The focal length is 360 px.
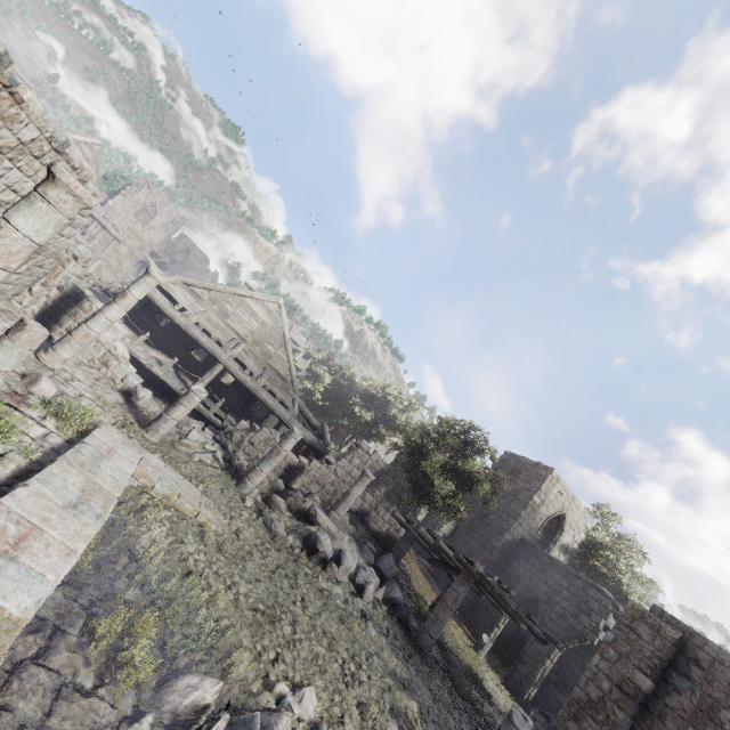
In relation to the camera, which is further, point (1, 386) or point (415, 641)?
point (415, 641)

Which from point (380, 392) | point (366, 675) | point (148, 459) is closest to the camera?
point (366, 675)

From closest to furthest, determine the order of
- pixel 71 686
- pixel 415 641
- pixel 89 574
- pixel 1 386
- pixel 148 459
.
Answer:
1. pixel 71 686
2. pixel 89 574
3. pixel 1 386
4. pixel 148 459
5. pixel 415 641

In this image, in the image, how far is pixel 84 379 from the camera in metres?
11.8

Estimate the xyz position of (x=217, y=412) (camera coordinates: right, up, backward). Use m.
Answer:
(-7.15, -2.29, -17.67)

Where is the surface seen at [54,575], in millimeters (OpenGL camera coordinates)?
(-3805, -2577, -4469)

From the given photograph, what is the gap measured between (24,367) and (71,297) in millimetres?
4361

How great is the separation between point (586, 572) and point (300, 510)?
2168 cm

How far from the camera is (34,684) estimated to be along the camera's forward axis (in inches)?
157

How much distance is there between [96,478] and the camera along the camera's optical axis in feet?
22.5

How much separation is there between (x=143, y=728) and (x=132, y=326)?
16431mm

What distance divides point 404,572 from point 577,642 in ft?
28.0

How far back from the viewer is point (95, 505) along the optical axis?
6133 millimetres

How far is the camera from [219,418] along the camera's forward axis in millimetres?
17219

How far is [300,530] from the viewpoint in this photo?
12.0m

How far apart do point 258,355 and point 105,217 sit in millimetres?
21811

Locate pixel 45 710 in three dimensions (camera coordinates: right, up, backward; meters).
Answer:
(-3.39, -3.66, -3.87)

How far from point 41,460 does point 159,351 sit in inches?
445

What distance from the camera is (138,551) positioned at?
7.04 meters

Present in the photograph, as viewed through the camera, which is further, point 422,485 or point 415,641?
point 422,485

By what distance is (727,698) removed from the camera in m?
8.75

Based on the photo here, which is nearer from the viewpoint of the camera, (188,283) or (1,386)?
(1,386)

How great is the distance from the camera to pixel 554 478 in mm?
23297
